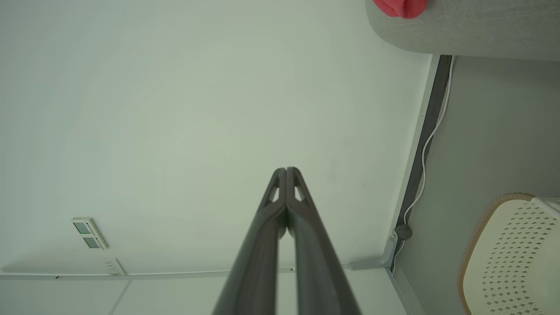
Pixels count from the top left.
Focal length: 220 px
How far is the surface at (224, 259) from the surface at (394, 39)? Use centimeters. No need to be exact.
89 centimeters

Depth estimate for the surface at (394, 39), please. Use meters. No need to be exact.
0.33 meters

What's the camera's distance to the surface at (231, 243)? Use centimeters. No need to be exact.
83 centimeters

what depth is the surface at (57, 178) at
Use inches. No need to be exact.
25 inches

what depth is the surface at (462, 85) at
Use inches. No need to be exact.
19 inches

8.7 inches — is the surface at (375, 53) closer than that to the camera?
no

